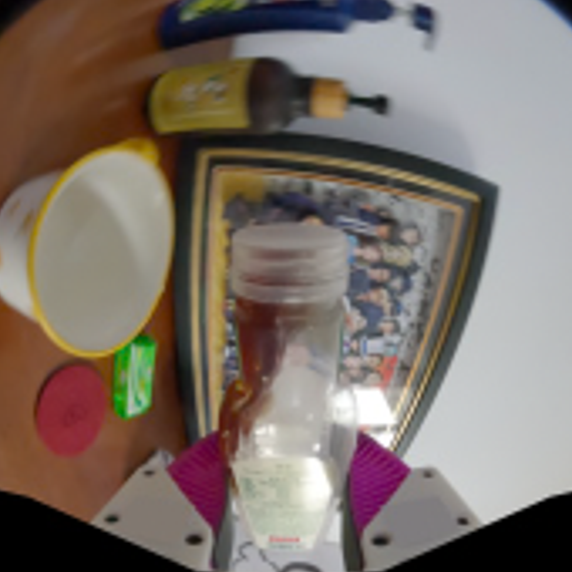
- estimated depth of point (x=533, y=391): 353 millimetres
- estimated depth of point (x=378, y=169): 258 millimetres
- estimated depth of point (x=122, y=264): 158 millimetres
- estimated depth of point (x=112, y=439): 232 millimetres
